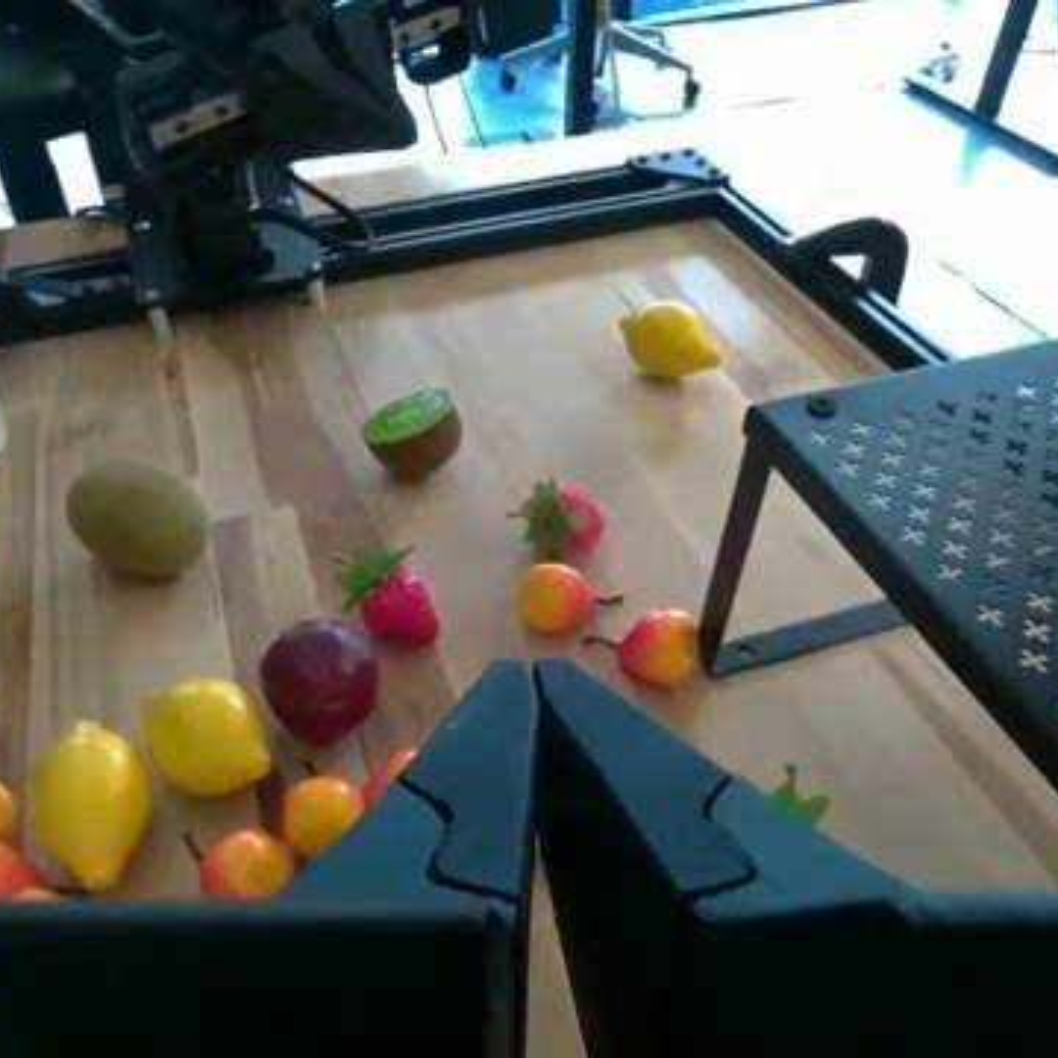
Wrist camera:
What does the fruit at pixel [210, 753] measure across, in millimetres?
44 millimetres

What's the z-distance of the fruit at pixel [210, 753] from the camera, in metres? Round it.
0.35 metres

